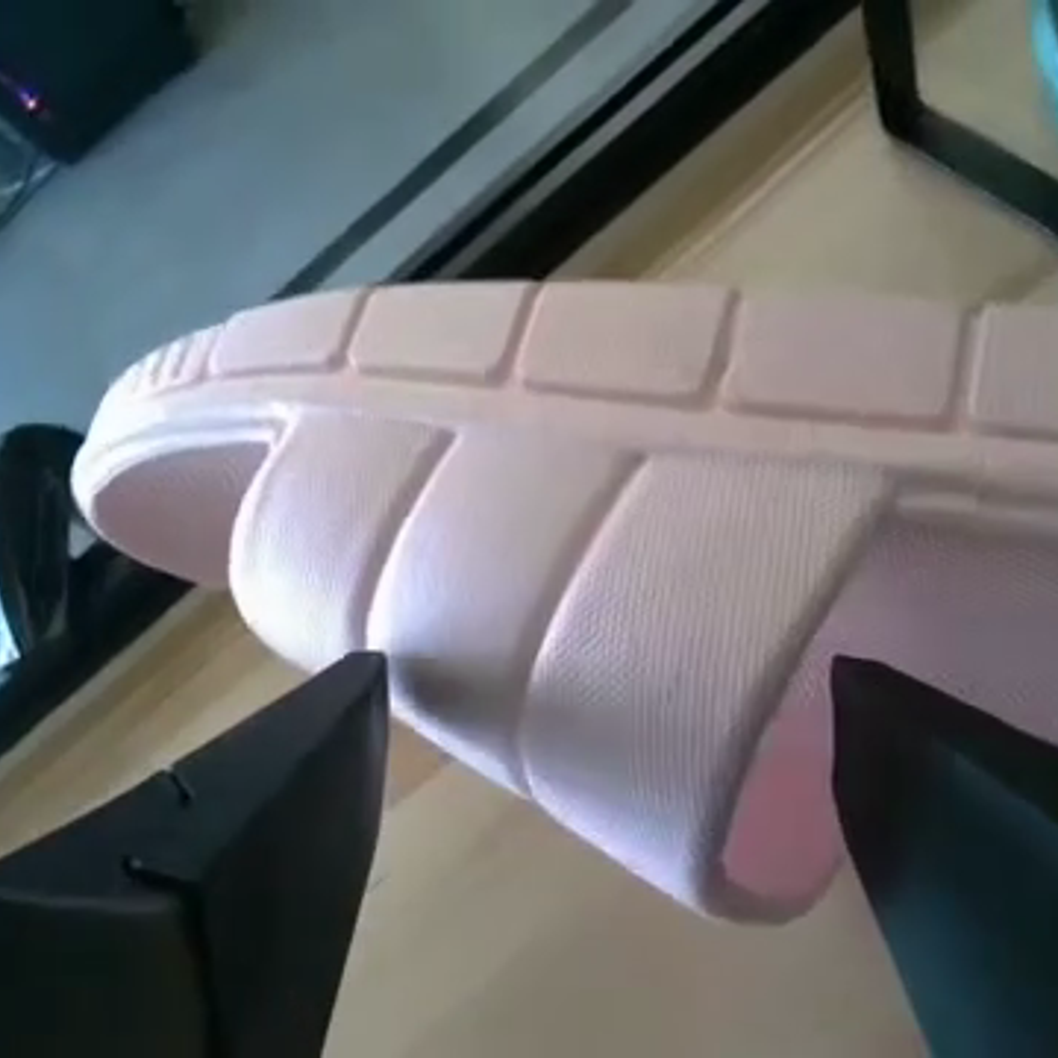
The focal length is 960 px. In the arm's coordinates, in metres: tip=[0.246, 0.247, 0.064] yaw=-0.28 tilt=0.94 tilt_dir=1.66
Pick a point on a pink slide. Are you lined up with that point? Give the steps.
Pink slide: pixel (612, 495)
Where the gripper would land, going straight down: (627, 704)
Offset right in the image ~ 0.007 m
Offset up in the image ~ 0.016 m
Image right, in the arm's axes = (cos(yaw), sin(yaw)) = (cos(-0.28), sin(-0.28)) = (0.961, -0.276)
Image up, in the arm's axes = (-sin(yaw), cos(yaw)) = (0.276, 0.961)
Move = offset right * image right + offset up * image up = 0.007 * (0.961, -0.276) + 0.016 * (0.276, 0.961) = (0.011, 0.013) m
Target = tip + move = (0.246, 0.247) + (0.011, 0.013) = (0.257, 0.260) m
Distance to move = sqrt(0.011**2 + 0.013**2) = 0.017 m
Lined up (within 0.02 m)? 0.017 < 0.02, so yes
